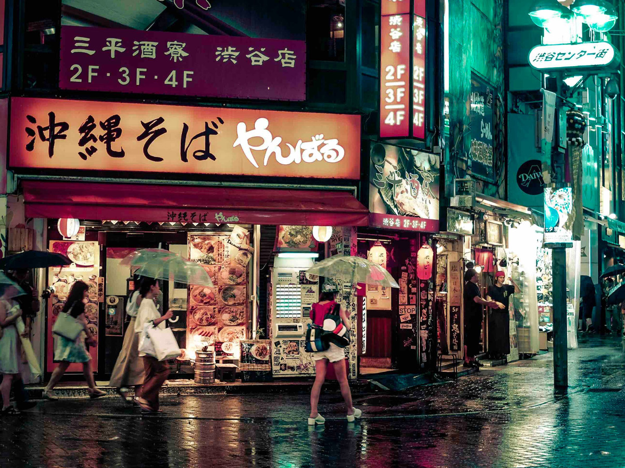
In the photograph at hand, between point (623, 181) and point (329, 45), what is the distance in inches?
1101

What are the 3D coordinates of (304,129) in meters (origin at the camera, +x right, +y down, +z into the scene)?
(-0.13, -1.83, 17.45)

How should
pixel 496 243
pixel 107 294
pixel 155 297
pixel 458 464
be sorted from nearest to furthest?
pixel 458 464 < pixel 155 297 < pixel 107 294 < pixel 496 243

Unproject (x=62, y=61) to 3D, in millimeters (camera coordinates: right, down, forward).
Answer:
(-4080, -2835, 16541)

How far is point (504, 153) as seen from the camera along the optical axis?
79.3 ft

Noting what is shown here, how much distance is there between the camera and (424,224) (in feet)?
61.4

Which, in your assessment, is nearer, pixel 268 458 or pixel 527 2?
pixel 268 458

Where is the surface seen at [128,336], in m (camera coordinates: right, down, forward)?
(-2.56, 1.43, 14.05)

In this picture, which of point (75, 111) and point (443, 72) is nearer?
point (75, 111)

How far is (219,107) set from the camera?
1713 cm

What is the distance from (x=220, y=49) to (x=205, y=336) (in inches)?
194

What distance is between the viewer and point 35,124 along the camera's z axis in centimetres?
1639

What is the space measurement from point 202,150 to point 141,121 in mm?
1107

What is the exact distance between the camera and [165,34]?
1693 centimetres

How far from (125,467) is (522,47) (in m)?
18.4

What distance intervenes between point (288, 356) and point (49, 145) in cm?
523

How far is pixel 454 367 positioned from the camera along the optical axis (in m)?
18.2

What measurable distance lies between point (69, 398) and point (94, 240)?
3019mm

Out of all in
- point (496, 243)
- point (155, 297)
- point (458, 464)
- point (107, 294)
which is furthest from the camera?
point (496, 243)

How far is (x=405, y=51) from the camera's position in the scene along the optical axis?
1753cm

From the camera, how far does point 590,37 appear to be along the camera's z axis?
32111 millimetres

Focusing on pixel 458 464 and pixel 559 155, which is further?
pixel 559 155

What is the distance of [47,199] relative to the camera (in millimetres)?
15666
